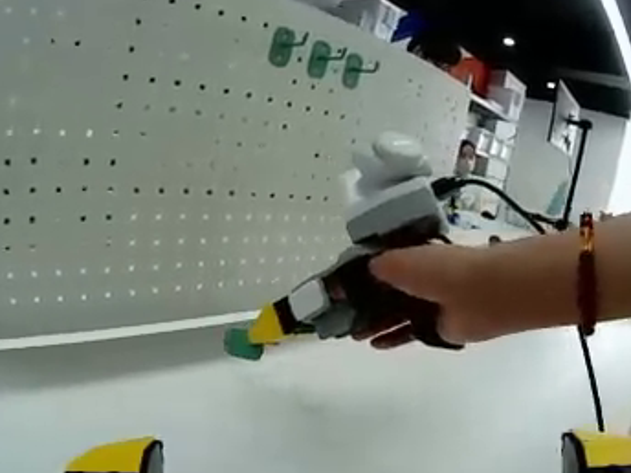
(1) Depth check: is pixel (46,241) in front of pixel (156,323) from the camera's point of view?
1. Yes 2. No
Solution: 1
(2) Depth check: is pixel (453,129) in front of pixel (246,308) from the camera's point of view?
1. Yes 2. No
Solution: 2
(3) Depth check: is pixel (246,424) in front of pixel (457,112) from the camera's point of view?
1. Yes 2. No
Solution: 1
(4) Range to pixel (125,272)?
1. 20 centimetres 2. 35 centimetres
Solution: 2
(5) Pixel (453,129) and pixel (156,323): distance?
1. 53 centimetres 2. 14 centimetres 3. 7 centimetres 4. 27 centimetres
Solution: 1
